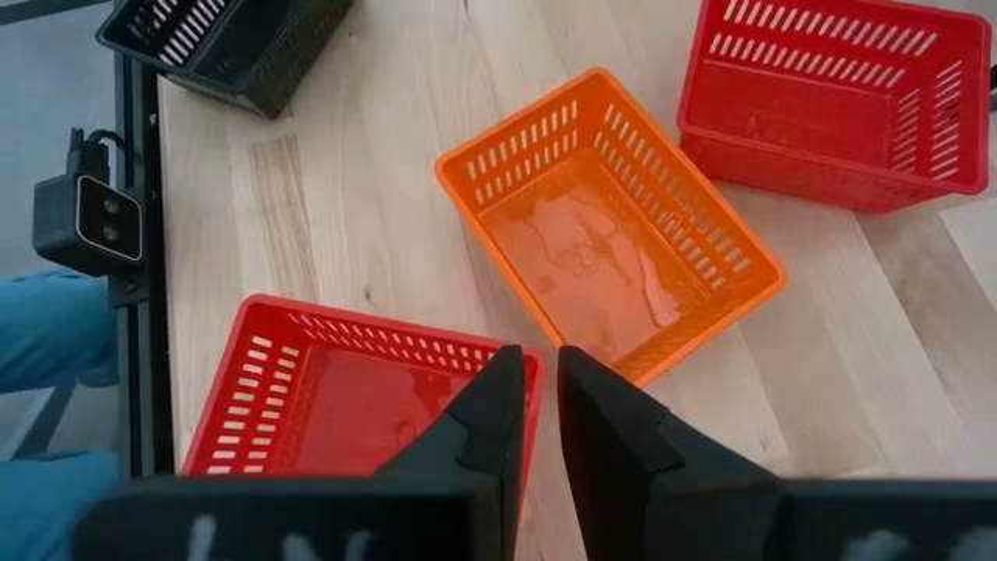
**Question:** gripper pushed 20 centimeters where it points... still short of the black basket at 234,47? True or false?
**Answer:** true

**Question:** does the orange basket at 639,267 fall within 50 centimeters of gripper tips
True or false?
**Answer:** true

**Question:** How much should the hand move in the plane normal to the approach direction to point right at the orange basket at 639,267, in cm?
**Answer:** You'd move 7.4 centimeters right and 4.3 centimeters down.

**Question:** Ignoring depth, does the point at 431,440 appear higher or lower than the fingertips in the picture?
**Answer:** In the picture, the point at 431,440 appears lower than the fingertips.

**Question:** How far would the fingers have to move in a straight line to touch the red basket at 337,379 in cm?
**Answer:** I'd put it at 20.9 centimeters.

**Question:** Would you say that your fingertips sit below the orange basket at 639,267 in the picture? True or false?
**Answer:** True.

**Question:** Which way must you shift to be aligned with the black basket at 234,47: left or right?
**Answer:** Left for the black basket at 234,47.

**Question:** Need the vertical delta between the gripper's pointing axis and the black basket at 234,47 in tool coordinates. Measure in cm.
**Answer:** Jog 8.7 centimeters up.

